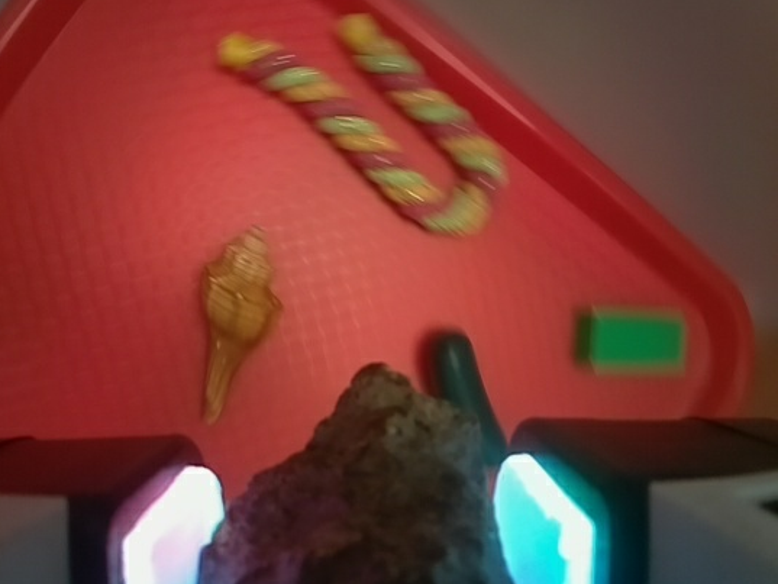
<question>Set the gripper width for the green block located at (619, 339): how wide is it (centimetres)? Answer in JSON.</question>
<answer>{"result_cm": 3.4}</answer>
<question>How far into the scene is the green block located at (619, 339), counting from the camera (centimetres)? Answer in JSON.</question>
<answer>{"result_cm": 24.8}</answer>
